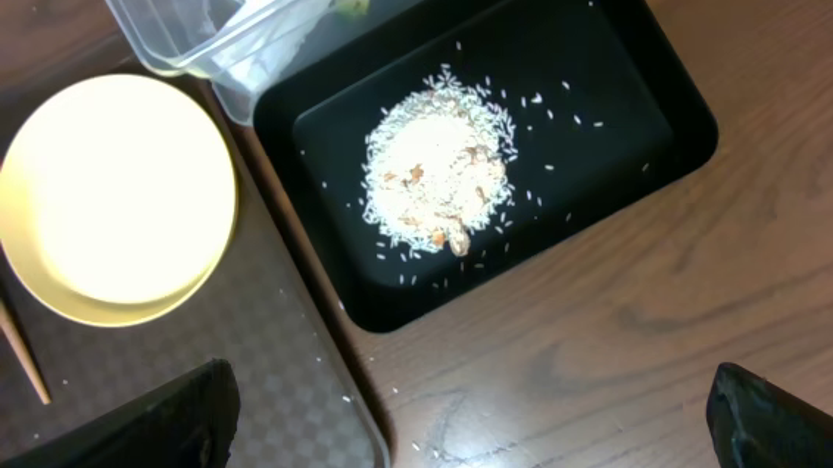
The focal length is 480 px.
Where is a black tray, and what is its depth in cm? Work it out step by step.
Location: (551, 25)
Edge pixels: (302, 222), (660, 31)
Apparent size = √((660 − 302)² + (222 − 31)²) = 406 px
True size ≈ 27.8 cm
Distance from the camera = focal length × true size / apparent size = 480 × 27.8 / 406 = 32.9 cm
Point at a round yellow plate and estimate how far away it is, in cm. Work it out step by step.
Location: (119, 178)
Edge pixels: (118, 75), (118, 325)
Apparent size = 325 − 75 = 250 px
True size ≈ 18.7 cm
Distance from the camera = focal length × true size / apparent size = 480 × 18.7 / 250 = 35.9 cm
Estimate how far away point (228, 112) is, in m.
0.359
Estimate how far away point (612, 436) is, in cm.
33.8
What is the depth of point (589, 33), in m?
0.349
